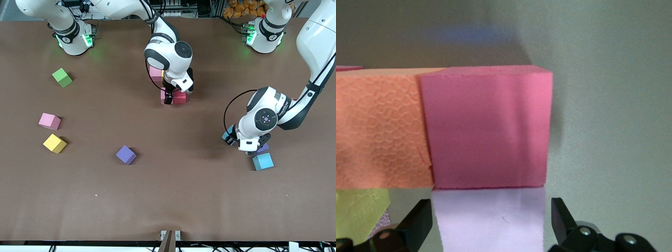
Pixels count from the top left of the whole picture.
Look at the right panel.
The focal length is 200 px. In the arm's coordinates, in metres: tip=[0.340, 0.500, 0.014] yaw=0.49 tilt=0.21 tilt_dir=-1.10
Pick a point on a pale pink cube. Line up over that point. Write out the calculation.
Pale pink cube: pixel (487, 220)
Where the gripper would land: (491, 200)
Gap right in the image ~ 0.001 m
Gap up in the image ~ 0.021 m (as if seen from straight overhead; perspective puts the point's pixel below the landing spot)
Image right, in the arm's axes = (cos(yaw), sin(yaw)) = (cos(0.49), sin(0.49)) = (0.882, 0.471)
Image up, in the arm's axes = (-sin(yaw), cos(yaw)) = (-0.471, 0.882)
Move = gap right * image right + gap up * image up = 0.001 * (0.882, 0.471) + 0.021 * (-0.471, 0.882) = (-0.009, 0.019) m
Goal = tip + move = (0.340, 0.500) + (-0.009, 0.019) = (0.331, 0.519) m
Length of the move = sqrt((-0.009)**2 + 0.019**2) = 0.021 m
Lined up to begin with (within 0.02 m)? 0.021 >= 0.02, so no
